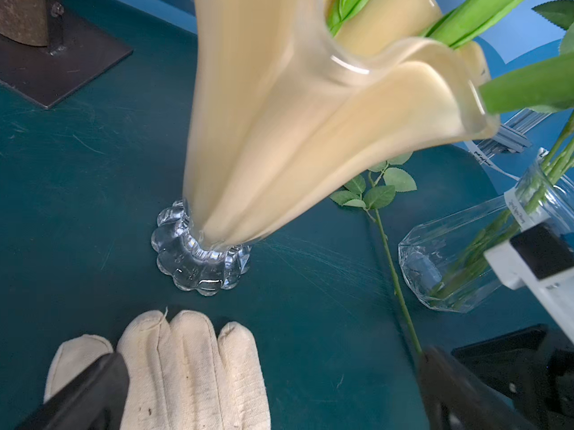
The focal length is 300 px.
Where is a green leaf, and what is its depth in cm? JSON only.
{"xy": [379, 196], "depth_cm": 40.3}
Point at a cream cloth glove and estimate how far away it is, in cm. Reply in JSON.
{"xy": [197, 384], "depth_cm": 20.0}
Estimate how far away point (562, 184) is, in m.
0.299
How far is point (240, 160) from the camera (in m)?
0.140
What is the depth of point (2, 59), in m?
0.269
